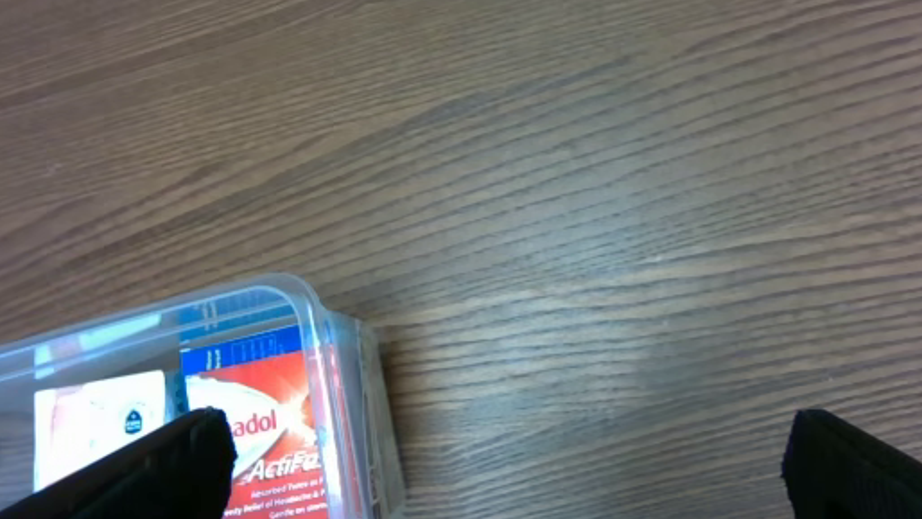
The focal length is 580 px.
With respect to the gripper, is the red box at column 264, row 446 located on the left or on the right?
left
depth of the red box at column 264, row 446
0.254 m
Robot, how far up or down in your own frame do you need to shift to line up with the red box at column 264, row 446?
0.121 m down
